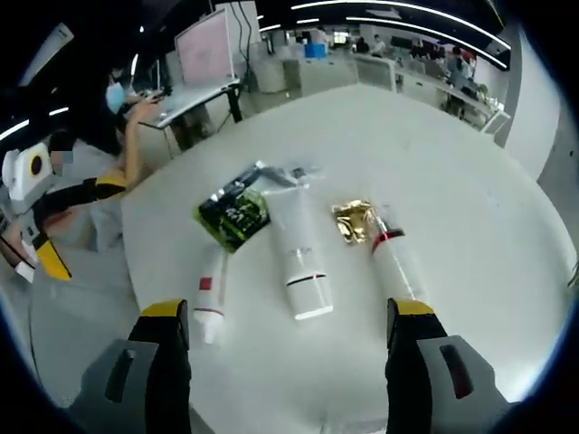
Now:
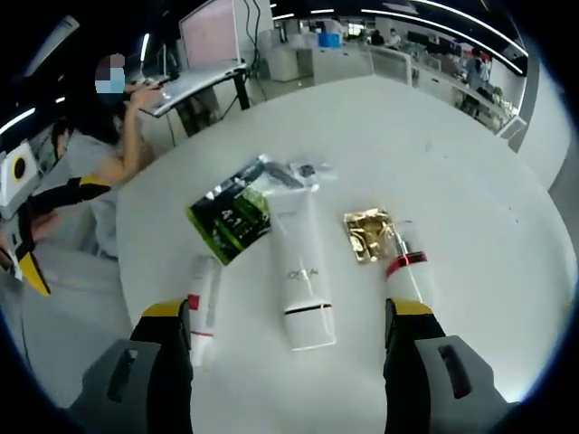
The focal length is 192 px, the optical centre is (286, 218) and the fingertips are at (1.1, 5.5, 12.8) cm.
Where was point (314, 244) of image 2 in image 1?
[307, 229]
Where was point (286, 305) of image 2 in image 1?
[287, 278]
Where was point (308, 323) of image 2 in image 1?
[307, 291]
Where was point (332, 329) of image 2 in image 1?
[328, 296]
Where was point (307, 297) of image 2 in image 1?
[304, 270]
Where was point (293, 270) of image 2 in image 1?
[291, 249]
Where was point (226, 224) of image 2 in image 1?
[230, 220]
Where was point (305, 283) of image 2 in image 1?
[301, 259]
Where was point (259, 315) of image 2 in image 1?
[263, 291]
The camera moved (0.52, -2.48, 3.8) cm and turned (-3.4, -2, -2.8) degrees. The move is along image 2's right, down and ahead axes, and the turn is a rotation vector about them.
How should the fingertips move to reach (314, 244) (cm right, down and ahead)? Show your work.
Same point in image 1: (307, 229)
Lens distortion: small
With the camera's turn undone = (307, 229) rotated by (3.4, 2, 2.8) degrees = (313, 219)
Parallax in y = 219 - 244 = -25 px
Pixels from centre = 219 - 218 = 1 px
Depth = (focal length * move down - pixels from centre * move ahead) / parallax = (192 * (-2.48) - 1 * 3.8) / (-25) = (-476.16 - 3.8) / (-25) = -479.96 / (-25) = 19.2 cm
Right of the camera = (x - centre x) * depth / focal length = (314 - 286) * 19.2 / 192 = 2.8 cm
Down from the camera = (y - centre y) * depth / focal length = (244 - 218) * 19.2 / 192 = 2.6 cm
Offset = (right, down, depth) - fingertips = (2.8, 2.6, 19.2) - (1.1, 5.5, 12.8) = (1.7, -2.9, 6.4) cm
Between the fingers? no
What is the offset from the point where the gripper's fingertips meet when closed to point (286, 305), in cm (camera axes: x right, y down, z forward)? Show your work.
Same point in image 1: (287, 278)
Lens distortion: too large to triangulate
Estimated depth ~ 15.2 cm
Right of the camera ~ 0.0 cm
Down from the camera ~ 7.4 cm
Offset = (right, down, depth) - fingertips = (0.0, 7.4, 15.2) - (1.1, 5.5, 12.8) = (-1.1, 1.9, 2.4) cm
Between the fingers? no
